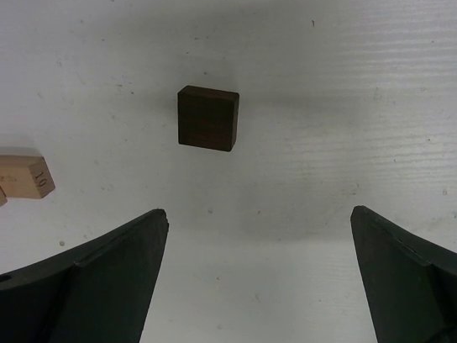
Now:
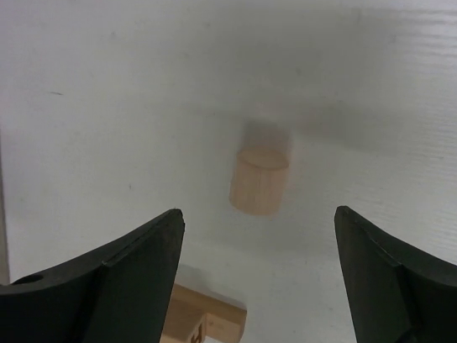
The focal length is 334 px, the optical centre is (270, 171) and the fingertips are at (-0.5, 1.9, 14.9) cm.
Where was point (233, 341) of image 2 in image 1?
[36, 193]
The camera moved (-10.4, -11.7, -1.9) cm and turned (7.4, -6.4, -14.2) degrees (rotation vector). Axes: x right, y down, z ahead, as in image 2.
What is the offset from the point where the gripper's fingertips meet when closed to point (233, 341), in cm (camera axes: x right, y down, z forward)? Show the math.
In image 1: (36, 193)
Lens distortion: small
With the camera's turn undone = (36, 193) rotated by (-7.4, 6.4, 14.2) degrees = (83, 183)
Parallax in y = 183 - 341 = -158 px
Pixels from centre = 183 - 171 = 12 px
Depth = (focal length * move down - pixels from centre * move ahead) / parallax = (334 * (-11.7) - 12 * (-1.9)) / (-158) = (-3907.8 - (-22.8)) / (-158) = -3885 / (-158) = 24.6 cm
Right of the camera ~ -2.7 cm
Down from the camera ~ 12.7 cm
From the fingertips = (right, down, depth) - fingertips = (-2.7, 12.7, 24.6) - (-0.5, 1.9, 14.9) = (-2.2, 10.8, 9.7) cm
Is that point where the fingertips would close? no
